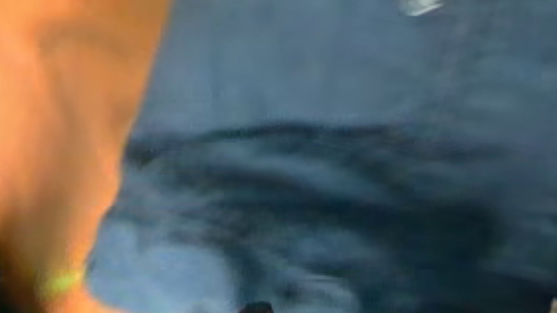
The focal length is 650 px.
Depth reading at the spot at pixel column 460, row 123 in cm? 21.9 centimetres
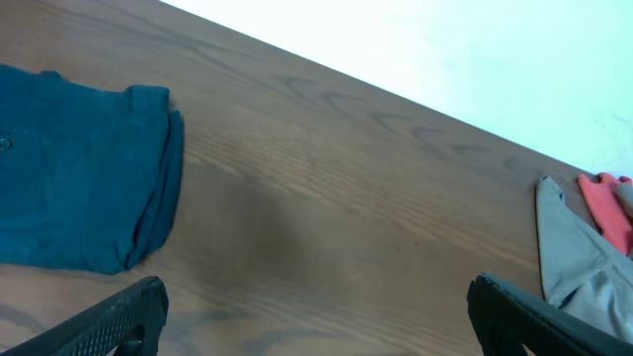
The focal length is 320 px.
Depth reading at the spot at pixel column 480, row 128 in cm? 76.3 centimetres
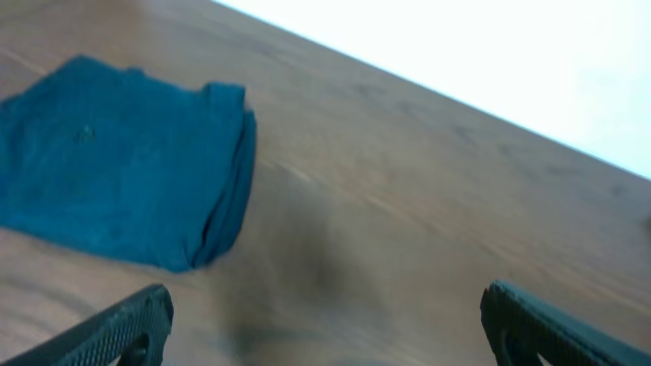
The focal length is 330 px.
Depth reading at the spot at pixel column 552, row 328 in cm? 6.8 centimetres
